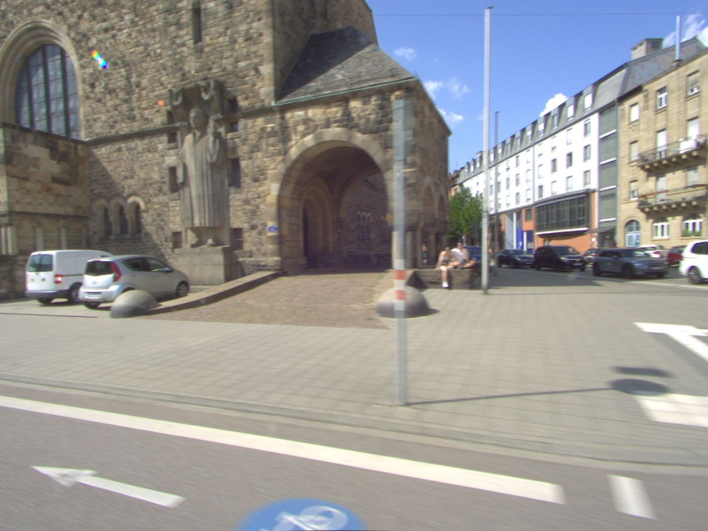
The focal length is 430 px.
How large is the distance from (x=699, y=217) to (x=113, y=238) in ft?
145

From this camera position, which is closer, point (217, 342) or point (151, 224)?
point (217, 342)

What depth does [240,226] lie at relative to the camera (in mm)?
17367

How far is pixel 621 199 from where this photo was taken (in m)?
45.2

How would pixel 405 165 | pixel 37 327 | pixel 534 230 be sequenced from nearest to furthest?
1. pixel 405 165
2. pixel 37 327
3. pixel 534 230

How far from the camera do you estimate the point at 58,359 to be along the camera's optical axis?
6.98 meters

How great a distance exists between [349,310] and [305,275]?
7.08 m

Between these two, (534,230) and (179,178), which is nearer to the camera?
(179,178)

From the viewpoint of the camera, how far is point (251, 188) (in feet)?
56.0

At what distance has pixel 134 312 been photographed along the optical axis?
36.9 ft

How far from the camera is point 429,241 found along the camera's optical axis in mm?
17976

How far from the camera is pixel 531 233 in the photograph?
68.4 m

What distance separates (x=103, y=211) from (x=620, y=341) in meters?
21.4

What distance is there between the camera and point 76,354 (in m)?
7.28

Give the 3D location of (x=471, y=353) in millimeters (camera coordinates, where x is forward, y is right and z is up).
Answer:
(6573, 1751, -1276)

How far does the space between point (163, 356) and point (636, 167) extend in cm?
4801

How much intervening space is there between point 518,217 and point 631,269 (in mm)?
53577

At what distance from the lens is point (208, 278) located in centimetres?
1730

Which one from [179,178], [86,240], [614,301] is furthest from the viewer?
[86,240]

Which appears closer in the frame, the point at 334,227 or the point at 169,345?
the point at 169,345

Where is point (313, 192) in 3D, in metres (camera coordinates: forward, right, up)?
(20.23, -1.88, 3.27)

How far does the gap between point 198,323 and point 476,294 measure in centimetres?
813

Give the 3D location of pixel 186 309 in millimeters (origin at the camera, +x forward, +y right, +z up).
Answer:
(12120, -4744, -1197)
